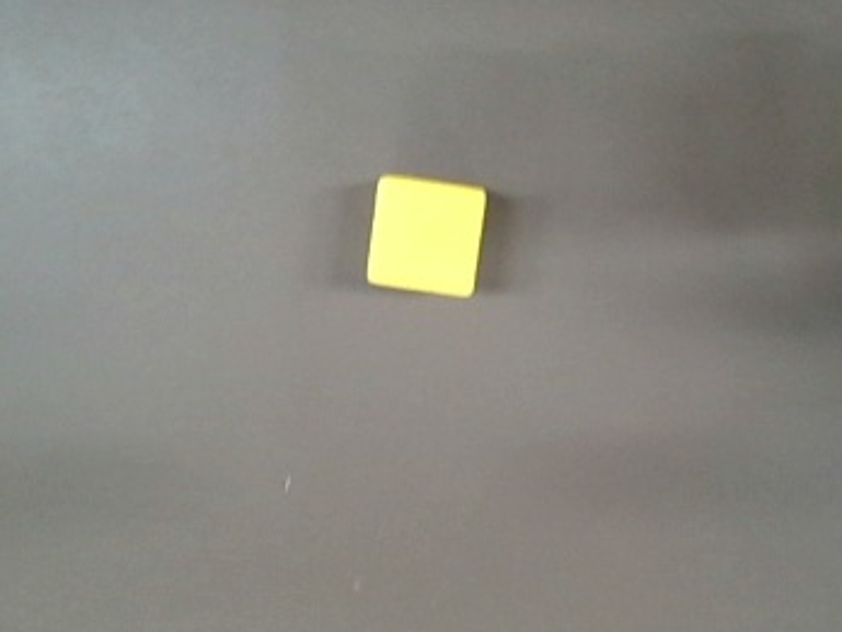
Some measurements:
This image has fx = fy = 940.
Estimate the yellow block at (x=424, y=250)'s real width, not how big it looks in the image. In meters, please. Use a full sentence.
The real-world width of the yellow block at (x=424, y=250) is close to 0.049 m.

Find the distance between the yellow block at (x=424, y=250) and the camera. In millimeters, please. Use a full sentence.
In camera coordinates, the yellow block at (x=424, y=250) has a depth of 434 mm.

